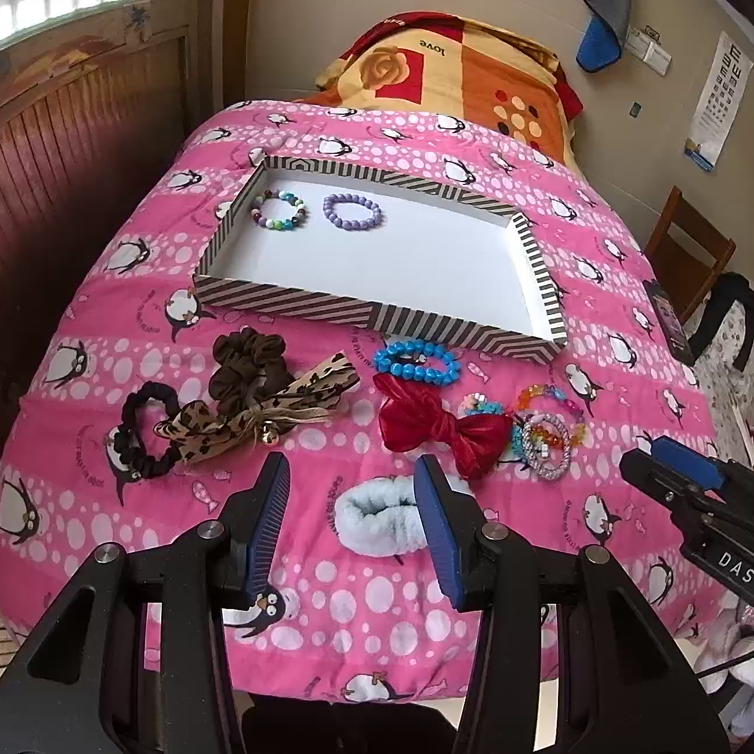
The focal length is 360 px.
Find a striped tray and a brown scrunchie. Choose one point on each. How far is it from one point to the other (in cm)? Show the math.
Striped tray: at (217, 292), depth ≈ 27.0 cm
Brown scrunchie: at (246, 354), depth ≈ 25.6 cm
Difference in the image plane ≈ 6.1 cm
Depth difference = 27.0 − 25.6 = 1.4 cm
Total distance = √(difference in the image plane² + depth difference²) = √(6.1² + 1.4²) = 6.3 cm
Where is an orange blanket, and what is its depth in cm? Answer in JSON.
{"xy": [478, 84], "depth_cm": 50.5}
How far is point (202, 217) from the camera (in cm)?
33.7
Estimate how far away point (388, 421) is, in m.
0.241
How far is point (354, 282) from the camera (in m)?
0.322
